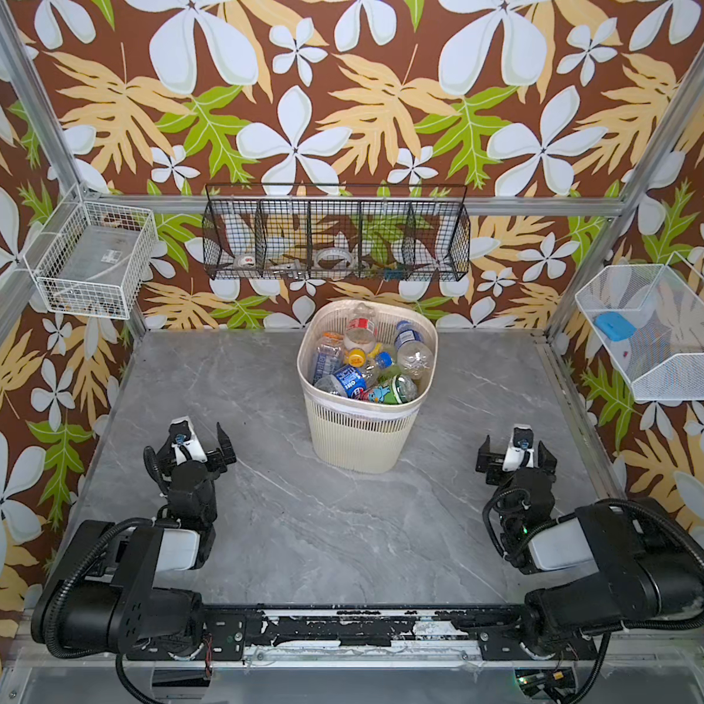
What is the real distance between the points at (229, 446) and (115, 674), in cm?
39.6
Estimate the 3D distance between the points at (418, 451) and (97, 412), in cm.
77.9
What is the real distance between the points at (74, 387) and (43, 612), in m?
0.616
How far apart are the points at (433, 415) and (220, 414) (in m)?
0.522
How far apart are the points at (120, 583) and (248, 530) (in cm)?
44.7
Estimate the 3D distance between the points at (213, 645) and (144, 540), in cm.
38.4
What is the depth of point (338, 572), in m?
0.833
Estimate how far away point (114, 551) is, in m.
0.503
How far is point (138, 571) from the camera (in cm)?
45.4
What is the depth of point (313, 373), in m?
0.819
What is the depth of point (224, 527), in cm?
88.2
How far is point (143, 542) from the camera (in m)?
0.478
